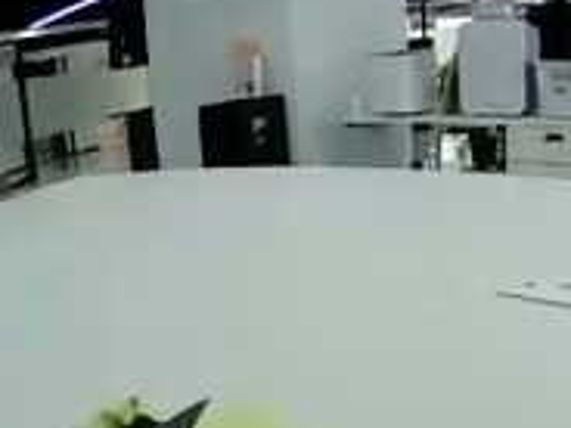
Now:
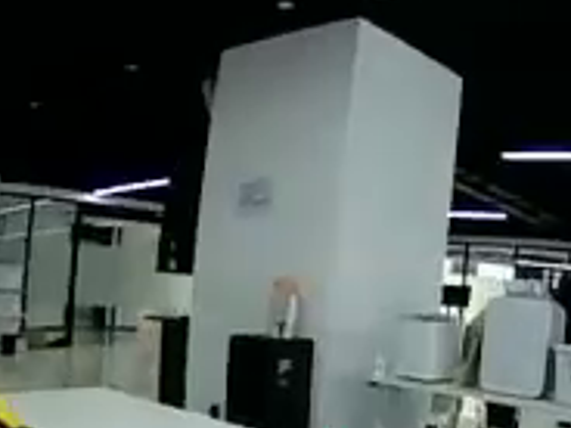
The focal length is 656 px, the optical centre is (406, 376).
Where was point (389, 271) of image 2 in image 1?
[350, 20]
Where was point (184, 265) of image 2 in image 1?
[138, 57]
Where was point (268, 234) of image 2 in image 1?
[219, 4]
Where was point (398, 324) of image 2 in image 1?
[368, 62]
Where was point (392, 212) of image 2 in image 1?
out of view
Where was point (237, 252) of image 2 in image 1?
[191, 28]
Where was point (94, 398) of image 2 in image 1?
[67, 185]
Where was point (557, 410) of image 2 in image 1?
[544, 124]
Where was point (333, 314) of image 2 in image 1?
[299, 68]
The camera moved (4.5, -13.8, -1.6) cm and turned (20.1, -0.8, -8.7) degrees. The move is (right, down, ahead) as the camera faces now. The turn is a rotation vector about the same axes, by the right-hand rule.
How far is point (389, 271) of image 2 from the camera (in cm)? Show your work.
Same point in image 1: (350, 20)
Lens distortion: too large to triangulate
Depth by eye ≈ 332.0 cm
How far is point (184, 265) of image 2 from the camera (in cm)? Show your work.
Same point in image 1: (138, 57)
Lens distortion: too large to triangulate
Depth by eye ≈ 350.5 cm
